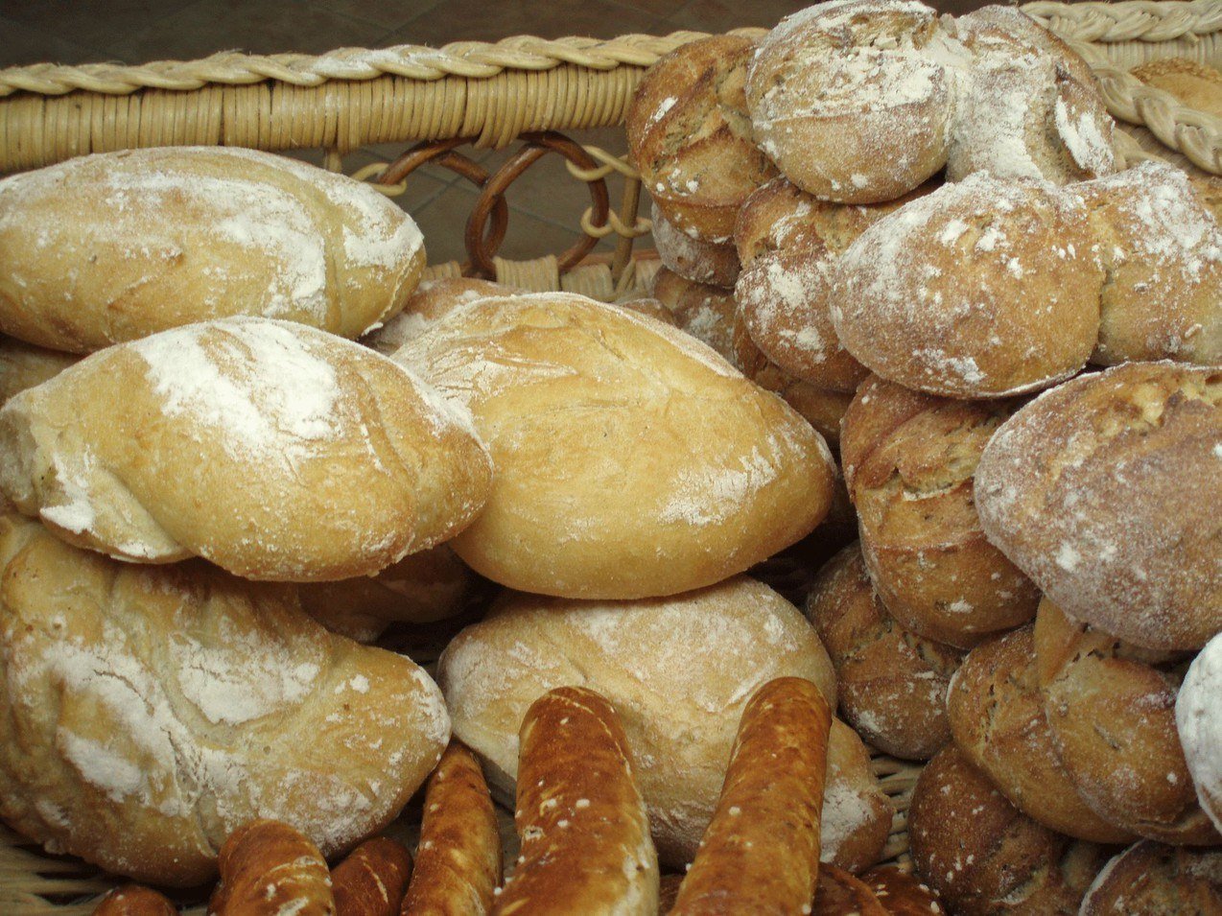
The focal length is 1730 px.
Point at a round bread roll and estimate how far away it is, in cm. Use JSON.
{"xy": [661, 697], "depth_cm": 47.6}
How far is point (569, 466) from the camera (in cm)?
47.2
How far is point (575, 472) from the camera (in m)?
0.471
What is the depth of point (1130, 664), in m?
0.411
